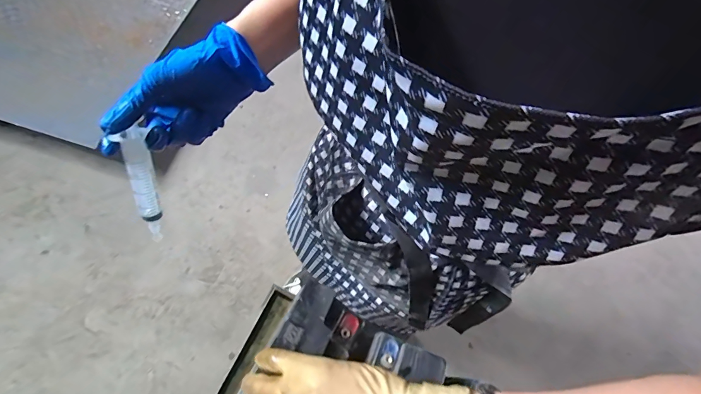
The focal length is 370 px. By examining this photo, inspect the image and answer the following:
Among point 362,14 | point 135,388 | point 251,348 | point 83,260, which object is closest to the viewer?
point 362,14

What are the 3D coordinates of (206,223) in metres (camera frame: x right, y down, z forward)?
(-0.497, 0.093, 1.293)

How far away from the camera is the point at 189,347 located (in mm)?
1140

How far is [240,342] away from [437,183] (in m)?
1.115

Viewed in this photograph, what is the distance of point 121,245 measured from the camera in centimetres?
125.0

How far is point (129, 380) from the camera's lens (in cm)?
110.8

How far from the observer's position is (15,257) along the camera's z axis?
1204mm

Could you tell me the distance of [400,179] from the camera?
0.866 ft

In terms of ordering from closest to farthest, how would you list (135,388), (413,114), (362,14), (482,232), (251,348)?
(413,114), (362,14), (482,232), (251,348), (135,388)

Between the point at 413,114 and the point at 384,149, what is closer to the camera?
the point at 413,114

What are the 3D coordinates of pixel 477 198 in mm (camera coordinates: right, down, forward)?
(76, 1, 225)

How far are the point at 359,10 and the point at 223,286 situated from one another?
115.5 cm

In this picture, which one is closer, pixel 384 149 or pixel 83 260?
pixel 384 149

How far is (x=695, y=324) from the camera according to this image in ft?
4.060

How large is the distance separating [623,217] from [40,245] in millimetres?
1555

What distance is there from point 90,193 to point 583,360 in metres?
1.840

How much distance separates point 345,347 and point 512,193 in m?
0.232

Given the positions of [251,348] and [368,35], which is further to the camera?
[251,348]

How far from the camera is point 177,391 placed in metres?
1.099

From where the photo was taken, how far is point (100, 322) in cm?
114.0

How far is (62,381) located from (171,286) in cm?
38.4

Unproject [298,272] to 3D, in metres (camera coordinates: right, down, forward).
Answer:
(-0.170, 0.246, 1.216)

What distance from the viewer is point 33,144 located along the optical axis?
4.518 feet
